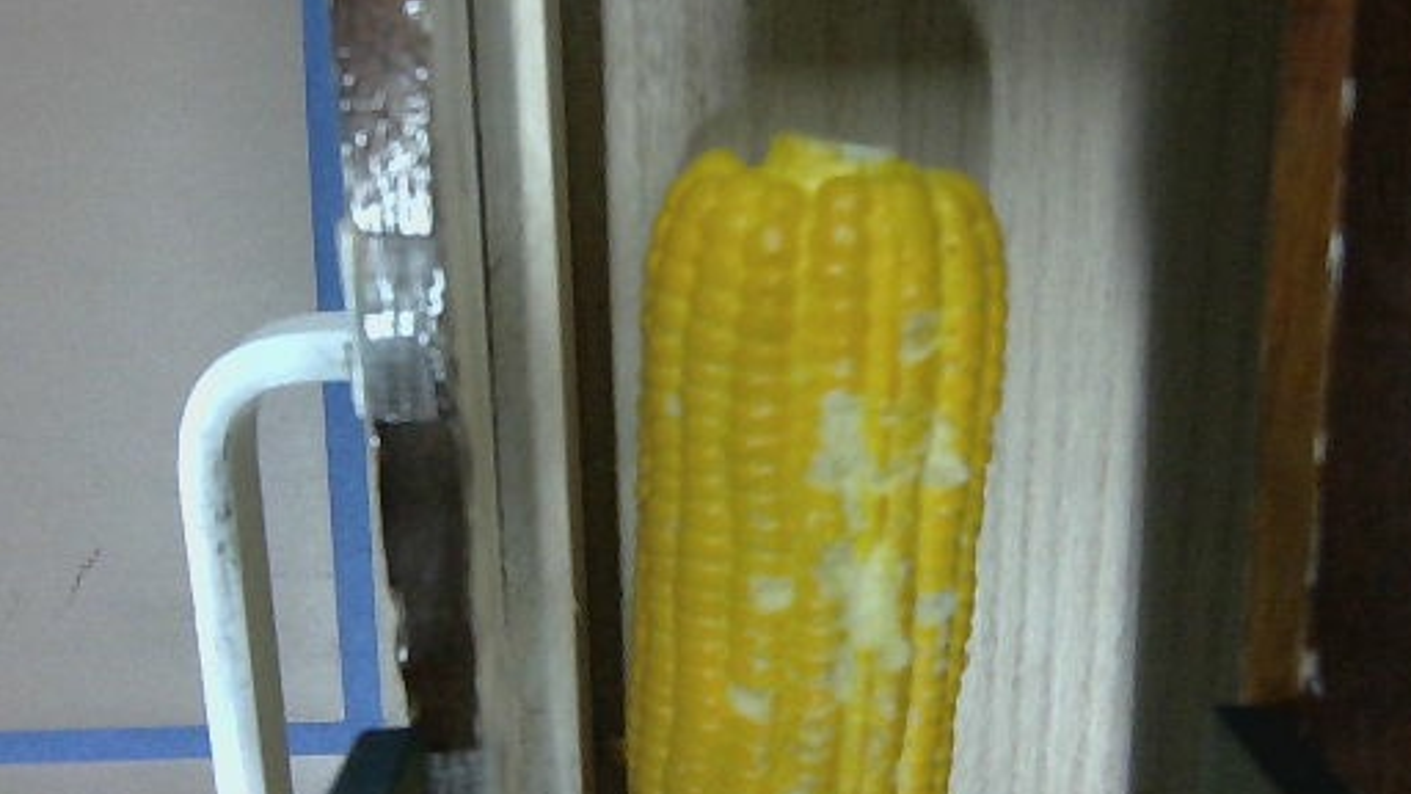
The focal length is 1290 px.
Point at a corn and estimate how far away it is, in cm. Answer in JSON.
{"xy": [822, 318], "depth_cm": 14.8}
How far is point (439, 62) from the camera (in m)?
0.130
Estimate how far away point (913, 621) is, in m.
0.161
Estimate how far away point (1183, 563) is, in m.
0.209
